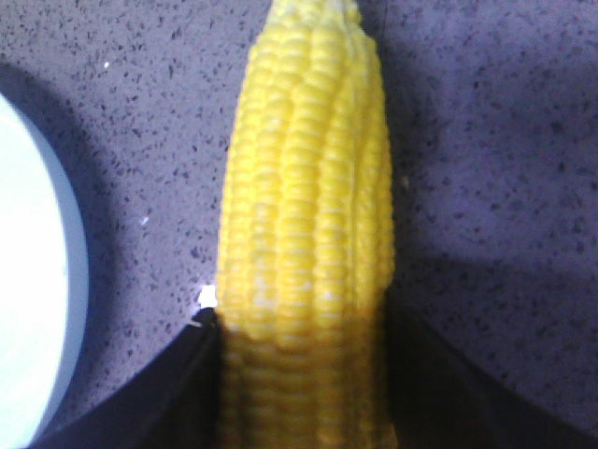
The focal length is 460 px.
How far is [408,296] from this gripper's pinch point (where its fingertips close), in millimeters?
41

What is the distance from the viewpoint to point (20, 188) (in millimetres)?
175

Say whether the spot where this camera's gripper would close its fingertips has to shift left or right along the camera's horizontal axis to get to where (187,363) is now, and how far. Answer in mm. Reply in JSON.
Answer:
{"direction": "left", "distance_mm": 22}

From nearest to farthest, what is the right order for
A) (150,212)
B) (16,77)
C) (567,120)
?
1. (567,120)
2. (150,212)
3. (16,77)

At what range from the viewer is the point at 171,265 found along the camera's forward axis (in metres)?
0.17

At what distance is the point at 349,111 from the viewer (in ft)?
0.34

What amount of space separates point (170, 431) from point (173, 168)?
11.6 cm

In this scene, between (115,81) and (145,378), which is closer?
(145,378)

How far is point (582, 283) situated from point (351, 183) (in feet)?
0.25

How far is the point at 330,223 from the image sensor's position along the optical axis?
0.317ft

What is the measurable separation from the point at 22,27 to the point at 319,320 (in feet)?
0.59

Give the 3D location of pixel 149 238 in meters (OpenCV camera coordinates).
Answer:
(-0.054, 0.009, 0.169)

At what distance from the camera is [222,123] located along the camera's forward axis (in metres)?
0.16

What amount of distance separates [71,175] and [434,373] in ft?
0.51

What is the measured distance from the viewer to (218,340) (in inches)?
3.71

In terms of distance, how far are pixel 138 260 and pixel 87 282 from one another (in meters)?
0.02

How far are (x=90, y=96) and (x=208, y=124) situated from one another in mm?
53

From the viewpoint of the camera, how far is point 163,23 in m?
0.17

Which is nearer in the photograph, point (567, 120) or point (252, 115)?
point (252, 115)

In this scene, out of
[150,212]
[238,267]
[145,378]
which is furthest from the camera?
[150,212]

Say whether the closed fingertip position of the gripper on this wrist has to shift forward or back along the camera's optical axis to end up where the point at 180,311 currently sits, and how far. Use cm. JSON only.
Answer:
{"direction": "forward", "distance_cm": 4.7}

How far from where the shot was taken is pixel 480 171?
0.452 feet

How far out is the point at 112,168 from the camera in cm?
17.5

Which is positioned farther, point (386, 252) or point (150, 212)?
point (150, 212)

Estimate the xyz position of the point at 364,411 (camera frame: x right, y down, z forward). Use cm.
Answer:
(1.0, 3.0, 7.0)

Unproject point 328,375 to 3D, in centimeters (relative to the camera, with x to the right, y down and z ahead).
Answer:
(0.7, 3.3, 9.5)

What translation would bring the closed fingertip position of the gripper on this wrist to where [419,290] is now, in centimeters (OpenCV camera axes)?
(3.5, -0.9, 2.4)
